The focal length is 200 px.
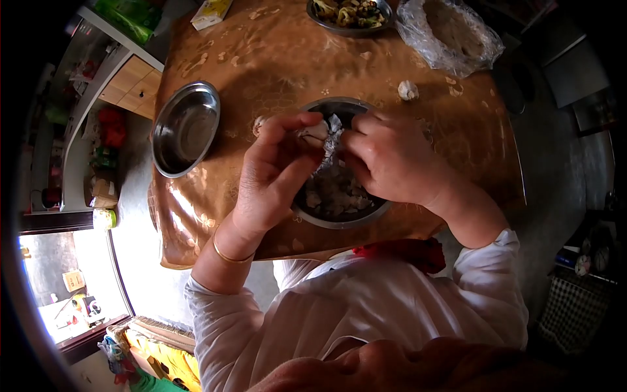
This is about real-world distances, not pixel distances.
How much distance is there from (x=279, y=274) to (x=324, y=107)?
47.7cm

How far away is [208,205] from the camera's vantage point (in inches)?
12.59

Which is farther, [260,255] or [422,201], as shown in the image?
[260,255]

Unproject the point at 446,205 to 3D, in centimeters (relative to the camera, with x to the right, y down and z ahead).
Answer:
(13.4, 1.1, 19.2)

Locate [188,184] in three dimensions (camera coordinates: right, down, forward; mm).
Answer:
(-263, -21, 325)

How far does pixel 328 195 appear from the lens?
264 millimetres

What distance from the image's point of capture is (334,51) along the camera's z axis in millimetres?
297

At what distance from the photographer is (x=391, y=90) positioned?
293 millimetres

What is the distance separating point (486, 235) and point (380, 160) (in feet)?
0.645

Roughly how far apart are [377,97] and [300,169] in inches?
8.20

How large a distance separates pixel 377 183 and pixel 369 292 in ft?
0.587

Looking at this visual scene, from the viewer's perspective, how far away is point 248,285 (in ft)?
3.343

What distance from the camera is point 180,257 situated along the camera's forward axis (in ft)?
1.070

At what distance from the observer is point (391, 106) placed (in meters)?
0.292

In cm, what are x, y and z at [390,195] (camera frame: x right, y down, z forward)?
(6.9, 0.0, 20.2)

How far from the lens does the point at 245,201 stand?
181mm

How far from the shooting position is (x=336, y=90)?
299mm

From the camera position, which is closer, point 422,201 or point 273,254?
point 422,201

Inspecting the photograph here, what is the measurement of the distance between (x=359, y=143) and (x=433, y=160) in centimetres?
7.9

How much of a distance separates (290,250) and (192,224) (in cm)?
19.9
